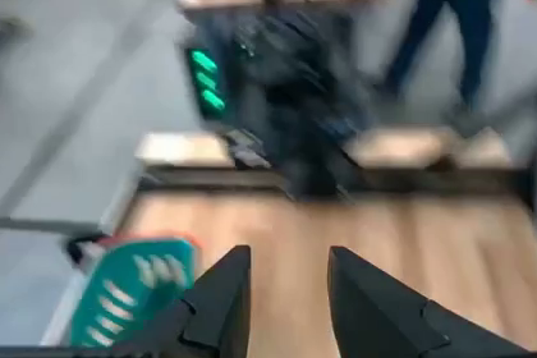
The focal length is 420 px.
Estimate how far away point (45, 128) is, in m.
2.732
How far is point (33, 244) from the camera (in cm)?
200.7
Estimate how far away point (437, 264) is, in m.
0.654
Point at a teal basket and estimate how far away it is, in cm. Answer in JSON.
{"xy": [141, 280], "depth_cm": 69.4}
